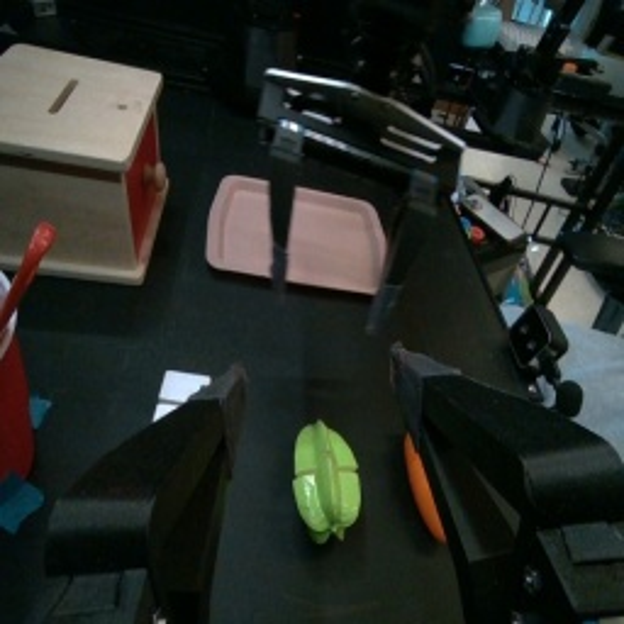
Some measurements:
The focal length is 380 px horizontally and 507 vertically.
Question: Between point [413, 578] and the tray at pixel [301, 232], how far is it? Round it. Reply in plain English.
Answer: The tray at pixel [301, 232] and point [413, 578] are 32 cm apart.

Question: Compute the depth of point [305, 332] in camera coordinates. Round it. Reply in plain English.
Answer: The depth of point [305, 332] is 40 cm.

Question: Tell me how far it is between point [84, 357] and point [37, 420]. Round it. Reply in plain English.
Answer: The distance of point [84, 357] from point [37, 420] is about 5 cm.

